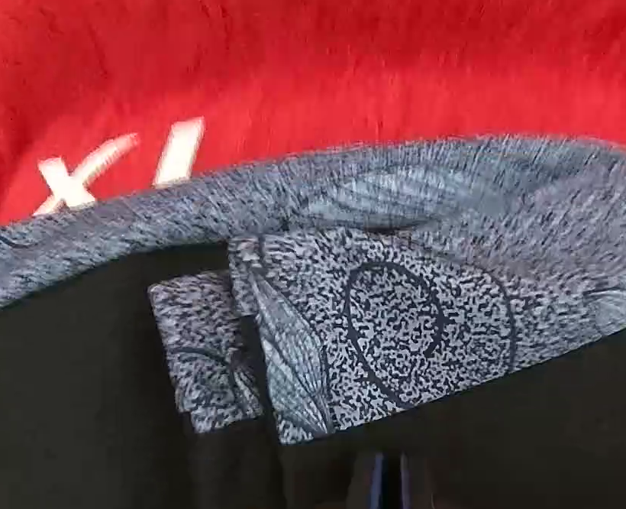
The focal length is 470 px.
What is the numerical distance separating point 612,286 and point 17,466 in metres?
0.202

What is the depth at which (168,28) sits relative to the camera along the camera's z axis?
19.0 centimetres

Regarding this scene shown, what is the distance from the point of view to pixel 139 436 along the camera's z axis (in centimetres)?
12.7

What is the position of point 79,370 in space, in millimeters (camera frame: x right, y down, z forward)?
(-79, 34, 141)

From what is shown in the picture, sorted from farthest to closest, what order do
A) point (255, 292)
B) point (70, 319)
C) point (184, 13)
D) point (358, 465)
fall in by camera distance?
1. point (184, 13)
2. point (70, 319)
3. point (255, 292)
4. point (358, 465)

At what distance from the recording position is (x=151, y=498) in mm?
116

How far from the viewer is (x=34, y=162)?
0.230 m

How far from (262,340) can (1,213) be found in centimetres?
20.9

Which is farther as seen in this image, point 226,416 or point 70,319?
point 70,319

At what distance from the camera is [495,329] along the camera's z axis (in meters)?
0.115

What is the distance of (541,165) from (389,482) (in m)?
0.121

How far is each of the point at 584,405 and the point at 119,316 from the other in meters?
0.145

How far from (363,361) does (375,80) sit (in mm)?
154

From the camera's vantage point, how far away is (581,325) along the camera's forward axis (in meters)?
0.115

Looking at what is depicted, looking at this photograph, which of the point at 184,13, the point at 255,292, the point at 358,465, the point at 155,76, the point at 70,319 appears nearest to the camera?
the point at 358,465

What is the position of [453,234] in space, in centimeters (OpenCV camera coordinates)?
(4.1, -0.7, 13.6)

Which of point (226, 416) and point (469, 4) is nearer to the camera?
point (226, 416)

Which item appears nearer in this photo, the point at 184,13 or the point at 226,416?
the point at 226,416

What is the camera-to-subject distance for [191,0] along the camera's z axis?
0.179 m

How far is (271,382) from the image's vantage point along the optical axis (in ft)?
0.372

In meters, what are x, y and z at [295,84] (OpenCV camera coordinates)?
(-0.011, -0.083, 0.220)

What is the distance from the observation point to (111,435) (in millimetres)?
129

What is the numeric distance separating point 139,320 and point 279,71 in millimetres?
138
